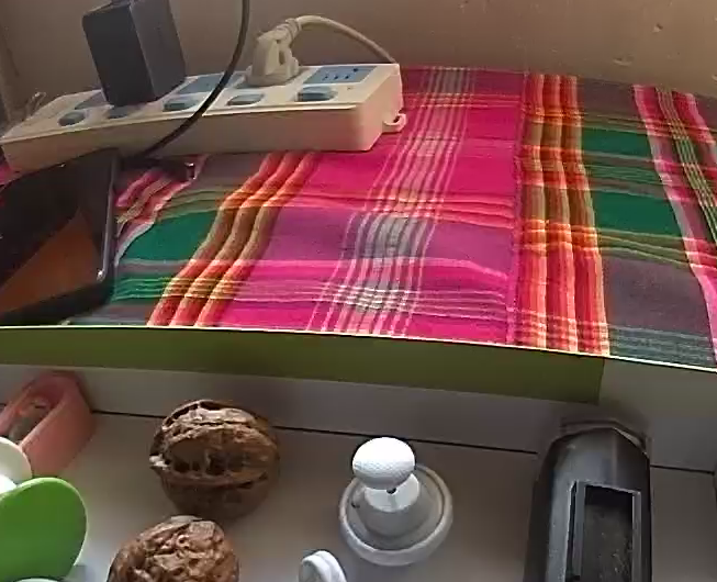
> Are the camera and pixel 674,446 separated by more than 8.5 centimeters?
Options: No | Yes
Yes
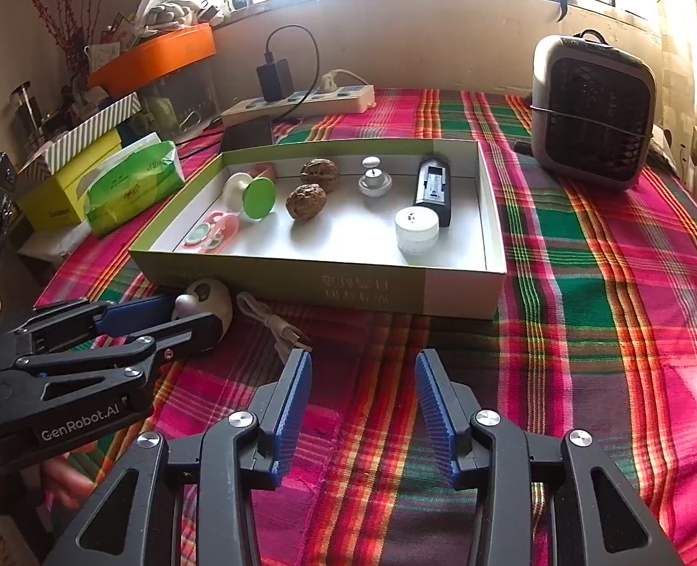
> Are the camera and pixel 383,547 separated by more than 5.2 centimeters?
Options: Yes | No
Yes
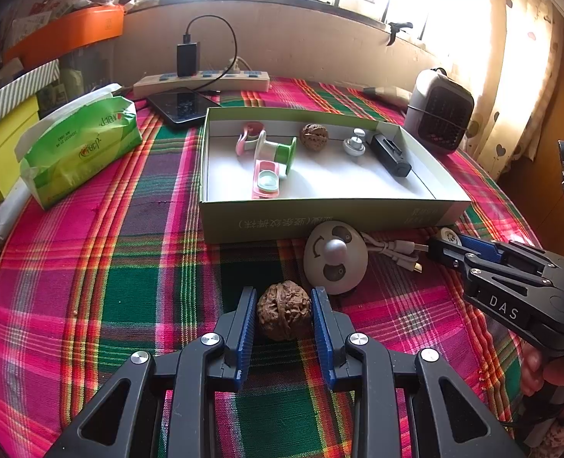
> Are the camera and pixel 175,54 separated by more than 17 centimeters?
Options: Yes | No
Yes
